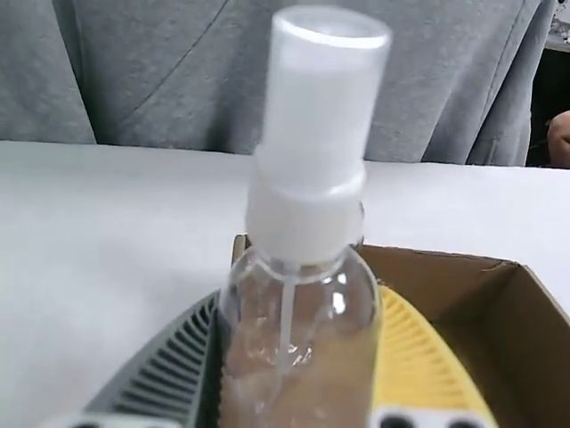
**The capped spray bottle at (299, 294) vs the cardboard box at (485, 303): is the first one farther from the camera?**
No.

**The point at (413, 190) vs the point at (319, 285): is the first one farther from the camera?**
Yes.

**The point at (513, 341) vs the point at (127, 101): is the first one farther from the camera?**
No.

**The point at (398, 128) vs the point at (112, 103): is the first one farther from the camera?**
Yes.

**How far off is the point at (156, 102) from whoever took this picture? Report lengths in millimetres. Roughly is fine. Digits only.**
387

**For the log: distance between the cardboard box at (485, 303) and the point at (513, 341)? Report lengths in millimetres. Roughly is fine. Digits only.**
27

